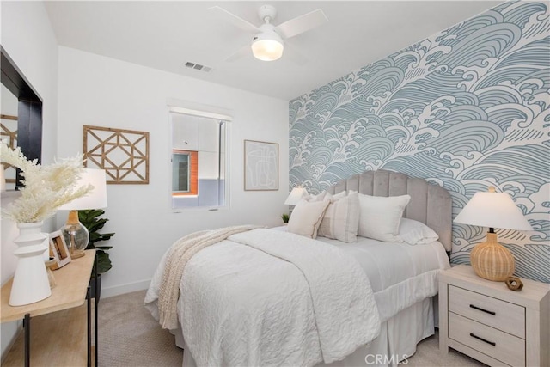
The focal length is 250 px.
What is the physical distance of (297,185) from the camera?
419cm

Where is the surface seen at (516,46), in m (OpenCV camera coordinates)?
(1.92, -1.09, 2.02)

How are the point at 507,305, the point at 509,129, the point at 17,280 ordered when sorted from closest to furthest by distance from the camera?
the point at 17,280
the point at 507,305
the point at 509,129

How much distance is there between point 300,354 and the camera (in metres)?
1.28

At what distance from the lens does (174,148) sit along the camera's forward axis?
343 centimetres

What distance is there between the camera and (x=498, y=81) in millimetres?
2113

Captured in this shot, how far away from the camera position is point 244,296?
4.18 ft

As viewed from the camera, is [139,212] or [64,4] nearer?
[64,4]

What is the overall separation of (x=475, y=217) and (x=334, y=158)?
6.40ft

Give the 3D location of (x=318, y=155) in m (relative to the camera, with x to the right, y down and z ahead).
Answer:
(0.65, -0.41, 3.83)

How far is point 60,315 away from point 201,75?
2925mm

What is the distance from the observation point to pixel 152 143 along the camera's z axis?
319cm

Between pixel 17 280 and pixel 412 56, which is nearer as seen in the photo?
pixel 17 280

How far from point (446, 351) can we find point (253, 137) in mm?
3334

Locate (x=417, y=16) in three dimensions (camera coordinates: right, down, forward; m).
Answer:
(1.25, -1.46, 2.23)

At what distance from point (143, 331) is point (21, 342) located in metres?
1.10

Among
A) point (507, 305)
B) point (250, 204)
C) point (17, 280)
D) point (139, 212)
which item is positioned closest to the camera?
point (17, 280)

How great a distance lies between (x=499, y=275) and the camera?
178 cm

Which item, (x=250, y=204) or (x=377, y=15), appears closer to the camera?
(x=377, y=15)

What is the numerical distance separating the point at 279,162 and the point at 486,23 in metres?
2.94

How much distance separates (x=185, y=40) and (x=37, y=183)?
82.4 inches

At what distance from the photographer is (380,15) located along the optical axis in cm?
220

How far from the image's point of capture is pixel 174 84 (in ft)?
10.9
